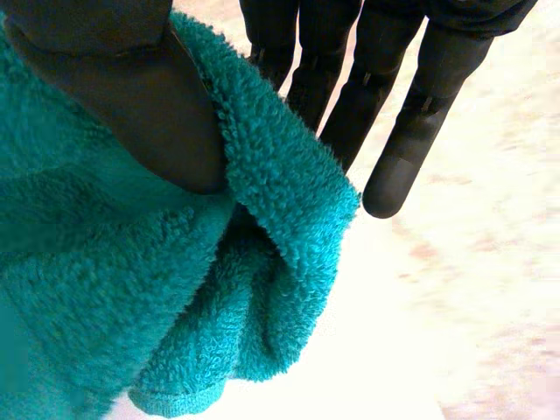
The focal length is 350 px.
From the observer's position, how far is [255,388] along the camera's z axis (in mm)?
307

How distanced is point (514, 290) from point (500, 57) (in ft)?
1.250

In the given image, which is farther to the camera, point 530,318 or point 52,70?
point 530,318

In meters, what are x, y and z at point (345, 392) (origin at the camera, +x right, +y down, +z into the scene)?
(0.083, 0.225, 0.416)

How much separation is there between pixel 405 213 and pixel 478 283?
0.170 m

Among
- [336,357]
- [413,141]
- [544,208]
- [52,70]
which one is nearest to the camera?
[52,70]

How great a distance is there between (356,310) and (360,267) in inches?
3.14

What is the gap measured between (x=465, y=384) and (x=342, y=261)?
0.307 m

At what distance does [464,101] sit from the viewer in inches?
22.26

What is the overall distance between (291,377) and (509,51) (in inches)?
22.78

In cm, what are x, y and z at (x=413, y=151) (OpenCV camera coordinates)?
(5.1, -2.1, 12.8)

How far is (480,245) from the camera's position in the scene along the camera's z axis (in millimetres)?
582

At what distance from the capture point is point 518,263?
1.858 feet

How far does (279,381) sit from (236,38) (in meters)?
0.617

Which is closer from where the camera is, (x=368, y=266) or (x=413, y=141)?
(x=413, y=141)

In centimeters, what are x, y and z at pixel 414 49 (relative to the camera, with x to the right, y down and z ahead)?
(23.3, -26.8, 58.0)

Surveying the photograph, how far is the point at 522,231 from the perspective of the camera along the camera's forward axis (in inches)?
22.01

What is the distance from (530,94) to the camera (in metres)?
0.535

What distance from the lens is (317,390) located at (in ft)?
1.223

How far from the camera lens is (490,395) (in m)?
0.603

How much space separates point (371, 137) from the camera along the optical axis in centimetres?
62.1

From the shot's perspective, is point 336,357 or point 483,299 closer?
point 336,357

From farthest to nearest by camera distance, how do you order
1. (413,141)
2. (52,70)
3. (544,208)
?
(544,208) > (413,141) > (52,70)
